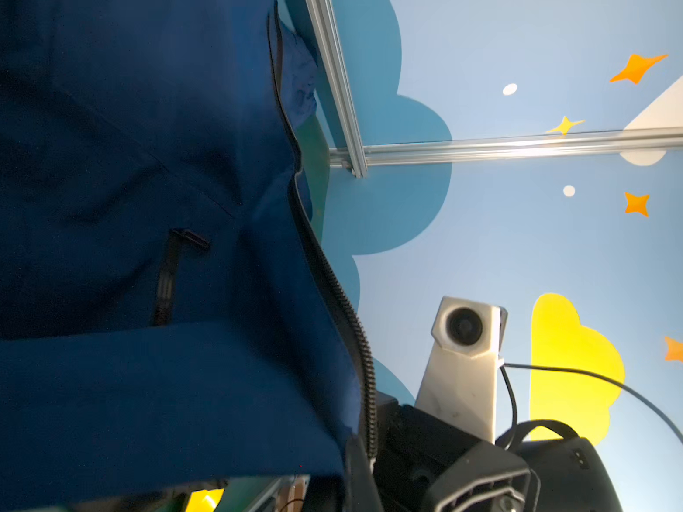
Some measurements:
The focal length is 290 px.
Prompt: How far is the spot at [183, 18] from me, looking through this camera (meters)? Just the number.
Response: 0.193

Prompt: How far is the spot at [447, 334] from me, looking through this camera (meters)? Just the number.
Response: 0.177

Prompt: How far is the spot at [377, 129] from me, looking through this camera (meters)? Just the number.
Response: 0.726

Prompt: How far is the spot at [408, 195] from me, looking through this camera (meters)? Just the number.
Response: 0.756

